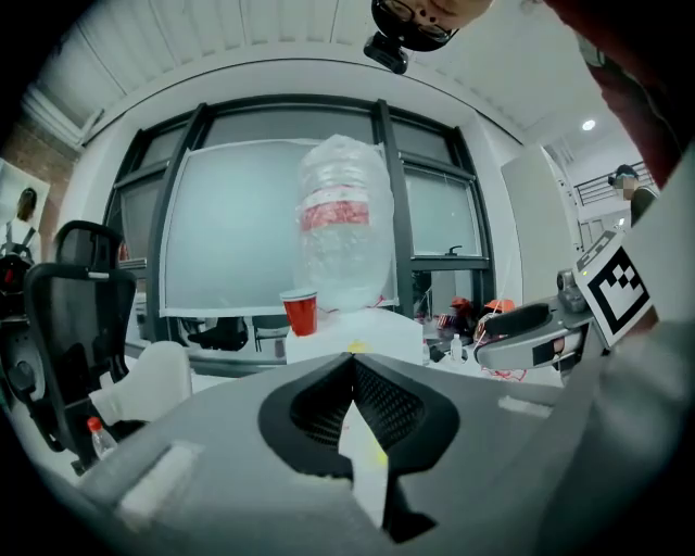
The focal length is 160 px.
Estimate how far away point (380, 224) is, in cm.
39.5
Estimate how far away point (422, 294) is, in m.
1.56
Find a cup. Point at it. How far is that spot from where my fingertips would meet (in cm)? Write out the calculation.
Where the fingertips would meet: pixel (361, 349), depth ≈ 11.0 cm
Cup: pixel (301, 314), depth ≈ 28.5 cm
Ahead = object depth - fingertip depth = 28.5 - 11.0 = 17.5 cm
Right of the fingertips ≈ -9.6 cm
Down from the fingertips ≈ 2.0 cm
Distance = sqrt(ahead^2 + right^2 + down^2) = sqrt(17.5^2 + (-9.6)^2 + 2.0^2) = 20.1 cm
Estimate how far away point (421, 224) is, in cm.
113.2
